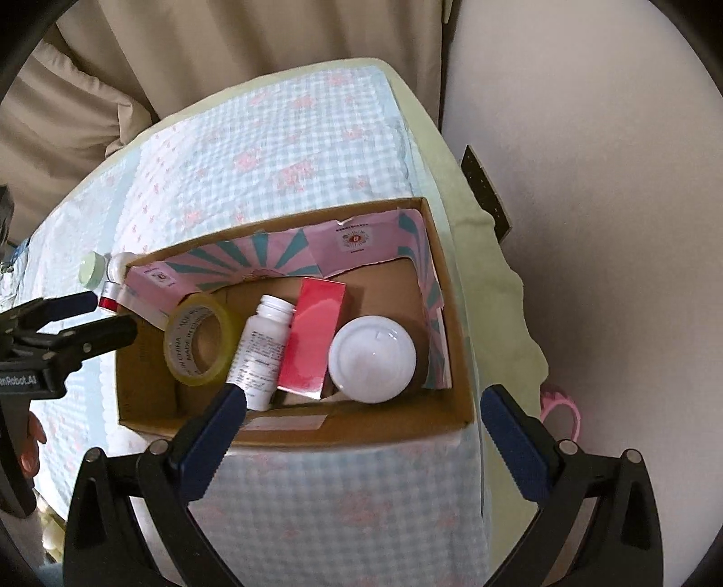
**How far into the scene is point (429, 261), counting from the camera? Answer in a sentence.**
From the look of it, point (429, 261) is 19.7 centimetres from the camera.

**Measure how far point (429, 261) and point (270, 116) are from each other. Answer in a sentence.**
Point (270, 116) lies at a distance from point (429, 261) of about 39.7 centimetres.

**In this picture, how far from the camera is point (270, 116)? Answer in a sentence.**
The z-distance from the camera to point (270, 116) is 37.1 centimetres.

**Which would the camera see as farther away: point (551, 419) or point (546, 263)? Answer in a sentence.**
Of point (551, 419) and point (546, 263), the more distant from the viewpoint is point (546, 263).

